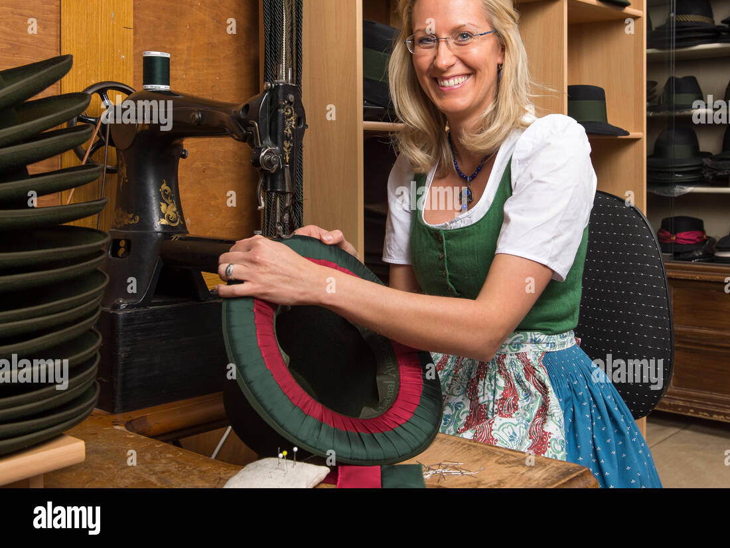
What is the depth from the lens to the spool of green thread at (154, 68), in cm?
131.3
